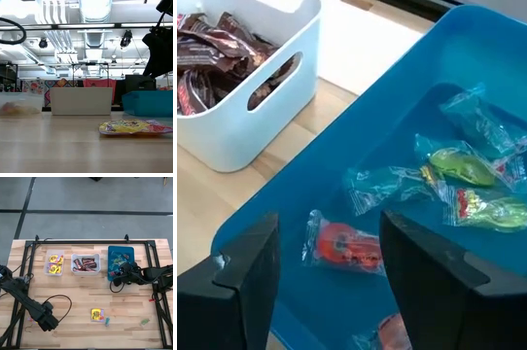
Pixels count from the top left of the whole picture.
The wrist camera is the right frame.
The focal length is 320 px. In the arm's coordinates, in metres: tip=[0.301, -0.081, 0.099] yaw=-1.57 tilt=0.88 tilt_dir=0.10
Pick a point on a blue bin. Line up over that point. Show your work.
Blue bin: at (290, 210)
Where the gripper would land: (345, 285)
Offset right in the image ≈ -0.033 m
Offset up in the image ≈ 0.042 m
Image right, in the arm's axes = (cos(yaw), sin(yaw)) = (cos(-1.57), sin(-1.57)) = (0.001, -1.000)
Image up, in the arm's axes = (-sin(yaw), cos(yaw)) = (1.000, 0.001)
Move = offset right × image right + offset up × image up = -0.033 × (0.001, -1.000) + 0.042 × (1.000, 0.001) = (0.042, 0.033) m
Goal = tip + move = (0.301, -0.081) + (0.042, 0.033) = (0.343, -0.048) m
Distance to move = √(0.042² + 0.033²) = 0.053 m
Already lined up (within 0.02 m)? 0.053 ≥ 0.02, so no
